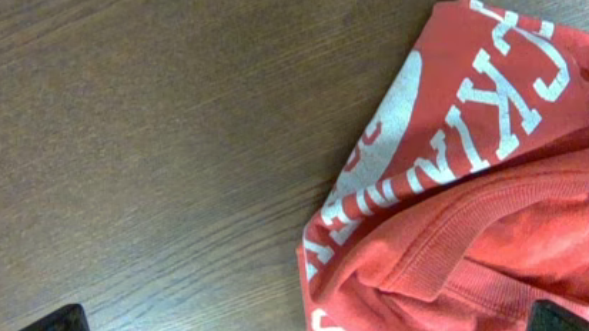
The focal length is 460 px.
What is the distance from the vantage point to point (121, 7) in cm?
25.2

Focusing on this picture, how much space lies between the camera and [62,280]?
0.292 meters

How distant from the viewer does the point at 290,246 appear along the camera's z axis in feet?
0.933

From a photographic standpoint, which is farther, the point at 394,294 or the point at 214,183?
the point at 214,183

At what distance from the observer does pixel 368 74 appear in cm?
25.8

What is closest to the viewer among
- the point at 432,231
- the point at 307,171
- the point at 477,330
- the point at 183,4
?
the point at 432,231

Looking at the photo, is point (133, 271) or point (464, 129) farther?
point (133, 271)

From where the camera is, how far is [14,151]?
27.2 cm

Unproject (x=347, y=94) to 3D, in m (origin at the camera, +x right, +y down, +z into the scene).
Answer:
(0.030, -0.040, 0.261)

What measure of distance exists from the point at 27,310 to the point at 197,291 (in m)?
0.109

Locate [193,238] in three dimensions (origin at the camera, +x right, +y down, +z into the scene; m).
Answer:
(-0.061, 0.045, 0.284)

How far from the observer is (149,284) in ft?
0.957

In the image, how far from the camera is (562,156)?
0.644 feet

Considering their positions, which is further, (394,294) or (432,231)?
(394,294)

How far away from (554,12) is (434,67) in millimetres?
82

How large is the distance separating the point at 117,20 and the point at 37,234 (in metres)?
0.138

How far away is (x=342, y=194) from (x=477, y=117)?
0.251 feet

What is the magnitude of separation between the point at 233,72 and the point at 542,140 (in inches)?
6.31

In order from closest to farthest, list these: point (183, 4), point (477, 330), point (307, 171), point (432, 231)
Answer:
1. point (432, 231)
2. point (477, 330)
3. point (183, 4)
4. point (307, 171)

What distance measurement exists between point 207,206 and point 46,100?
10.8 centimetres

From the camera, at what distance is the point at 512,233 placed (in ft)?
0.724

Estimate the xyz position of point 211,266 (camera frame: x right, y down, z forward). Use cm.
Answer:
(-5.1, 6.2, 28.8)

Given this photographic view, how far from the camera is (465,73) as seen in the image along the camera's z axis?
222 millimetres
